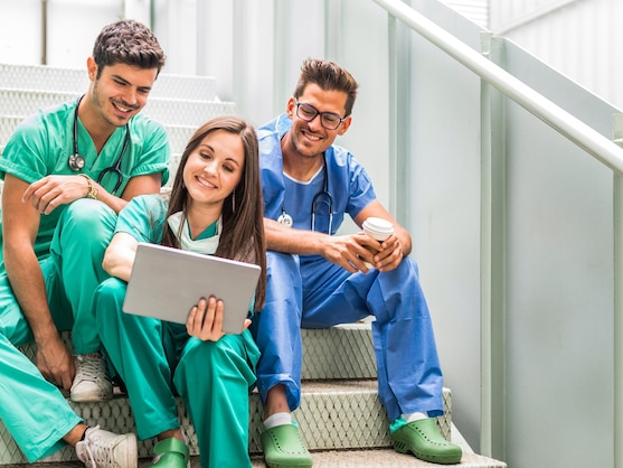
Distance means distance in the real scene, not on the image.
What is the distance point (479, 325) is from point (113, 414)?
0.82 meters

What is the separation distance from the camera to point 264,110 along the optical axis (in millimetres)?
3126

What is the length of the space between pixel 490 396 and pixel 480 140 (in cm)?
55

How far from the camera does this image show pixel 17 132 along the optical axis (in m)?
1.74

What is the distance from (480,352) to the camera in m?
1.89

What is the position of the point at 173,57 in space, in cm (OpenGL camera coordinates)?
(-74, 94, -468)

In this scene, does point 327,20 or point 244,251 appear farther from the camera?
point 327,20

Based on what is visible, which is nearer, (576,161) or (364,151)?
(576,161)

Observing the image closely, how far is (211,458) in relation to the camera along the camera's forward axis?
1469 millimetres

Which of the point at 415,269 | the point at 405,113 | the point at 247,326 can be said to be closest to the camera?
the point at 247,326

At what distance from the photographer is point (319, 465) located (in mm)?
1643

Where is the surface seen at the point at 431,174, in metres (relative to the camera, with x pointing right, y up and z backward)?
(0.29, 0.15, -2.14)

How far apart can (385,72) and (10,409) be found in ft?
4.26

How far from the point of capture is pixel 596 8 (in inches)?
132

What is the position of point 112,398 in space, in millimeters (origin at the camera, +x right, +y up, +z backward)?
(-371, -306, -1630)

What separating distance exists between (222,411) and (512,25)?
2.79 m

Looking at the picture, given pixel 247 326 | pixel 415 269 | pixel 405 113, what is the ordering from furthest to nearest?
pixel 405 113
pixel 415 269
pixel 247 326

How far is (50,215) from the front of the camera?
5.89 feet

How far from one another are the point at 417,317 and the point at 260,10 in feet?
5.79

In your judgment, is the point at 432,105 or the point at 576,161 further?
the point at 432,105

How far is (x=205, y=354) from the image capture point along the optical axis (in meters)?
1.51

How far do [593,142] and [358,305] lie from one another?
66cm

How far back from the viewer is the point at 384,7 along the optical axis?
2099mm
